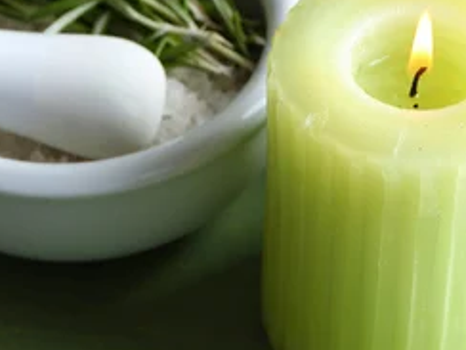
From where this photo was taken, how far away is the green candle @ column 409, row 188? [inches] 21.9
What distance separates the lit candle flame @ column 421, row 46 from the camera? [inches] 22.5
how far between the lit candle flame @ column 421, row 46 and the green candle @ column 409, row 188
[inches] 1.4
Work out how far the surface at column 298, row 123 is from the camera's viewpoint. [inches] 22.1
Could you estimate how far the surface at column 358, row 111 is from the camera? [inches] 22.0
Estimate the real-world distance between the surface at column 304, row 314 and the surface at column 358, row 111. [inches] 2.5
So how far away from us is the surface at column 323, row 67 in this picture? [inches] 22.4
